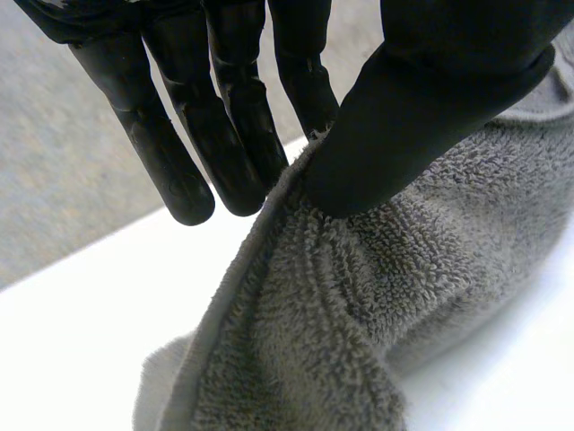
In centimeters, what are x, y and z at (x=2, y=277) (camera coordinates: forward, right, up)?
(59.7, -48.9, -10.0)

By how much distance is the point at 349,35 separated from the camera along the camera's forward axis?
2.549 ft

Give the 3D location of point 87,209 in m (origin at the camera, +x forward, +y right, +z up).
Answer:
(0.631, -0.362, 0.016)

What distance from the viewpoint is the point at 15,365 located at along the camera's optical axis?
357 millimetres

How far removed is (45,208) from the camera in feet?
1.972

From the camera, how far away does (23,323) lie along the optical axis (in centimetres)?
44.2

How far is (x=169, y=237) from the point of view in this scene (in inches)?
20.72

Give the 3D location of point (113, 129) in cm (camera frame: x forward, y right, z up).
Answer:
(61.7, -30.7, 15.6)

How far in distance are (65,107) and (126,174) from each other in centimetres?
14.3

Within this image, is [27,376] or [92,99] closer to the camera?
[27,376]

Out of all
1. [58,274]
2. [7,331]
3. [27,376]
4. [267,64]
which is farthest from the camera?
[267,64]

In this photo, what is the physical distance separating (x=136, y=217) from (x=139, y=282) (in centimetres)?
27.7

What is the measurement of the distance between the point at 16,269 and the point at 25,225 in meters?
0.080

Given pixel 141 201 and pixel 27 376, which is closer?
pixel 27 376

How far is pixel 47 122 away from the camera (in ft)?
1.875

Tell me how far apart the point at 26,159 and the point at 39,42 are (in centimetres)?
18.4

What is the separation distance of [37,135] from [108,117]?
11.3 cm

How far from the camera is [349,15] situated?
30.09 inches

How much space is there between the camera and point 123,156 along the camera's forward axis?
63.6cm

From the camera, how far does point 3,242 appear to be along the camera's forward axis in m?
0.586

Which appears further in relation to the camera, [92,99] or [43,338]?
[92,99]

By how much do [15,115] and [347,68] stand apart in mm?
641

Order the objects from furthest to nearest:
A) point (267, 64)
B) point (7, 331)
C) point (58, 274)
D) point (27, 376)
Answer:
1. point (267, 64)
2. point (58, 274)
3. point (7, 331)
4. point (27, 376)
